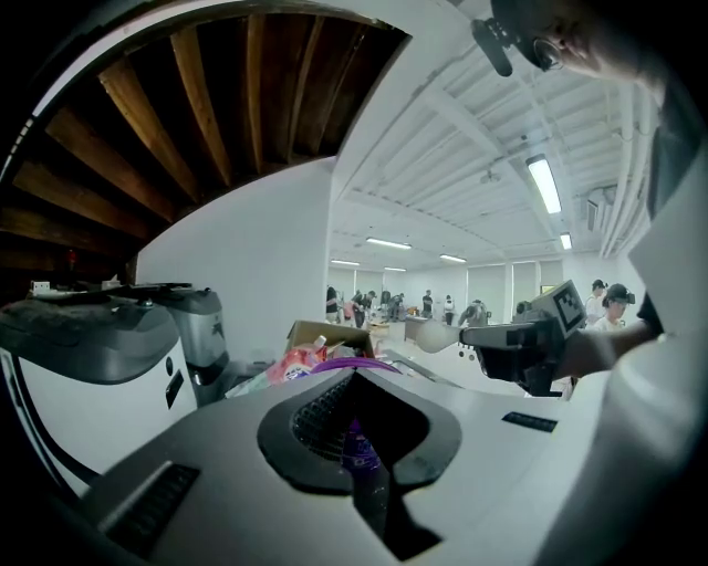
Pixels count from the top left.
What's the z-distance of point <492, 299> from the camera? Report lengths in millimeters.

4075 millimeters.

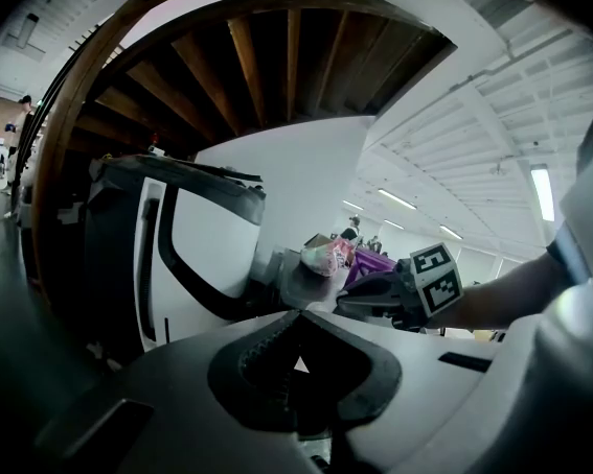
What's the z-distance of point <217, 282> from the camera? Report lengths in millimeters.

473 millimeters.

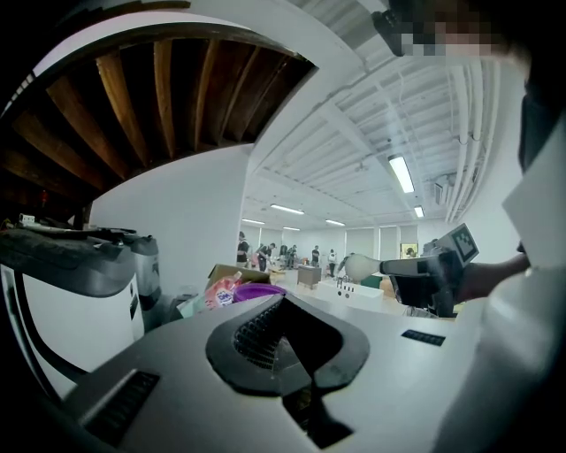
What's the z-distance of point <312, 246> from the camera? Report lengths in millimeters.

5307 millimeters.

